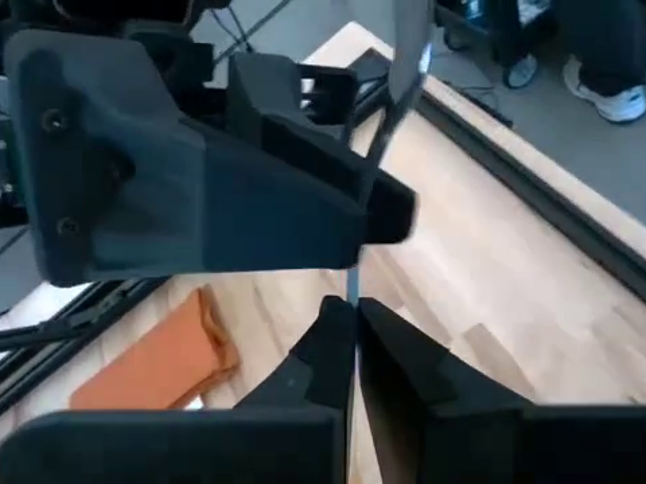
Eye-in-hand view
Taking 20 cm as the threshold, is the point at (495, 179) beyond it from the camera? yes
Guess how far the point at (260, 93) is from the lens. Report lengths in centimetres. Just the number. 13.0
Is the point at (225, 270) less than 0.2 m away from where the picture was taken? yes
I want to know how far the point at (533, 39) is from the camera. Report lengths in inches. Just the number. 53.3
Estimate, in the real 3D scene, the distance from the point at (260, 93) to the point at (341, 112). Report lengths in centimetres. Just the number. 7.0
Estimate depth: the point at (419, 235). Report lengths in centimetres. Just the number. 42.6
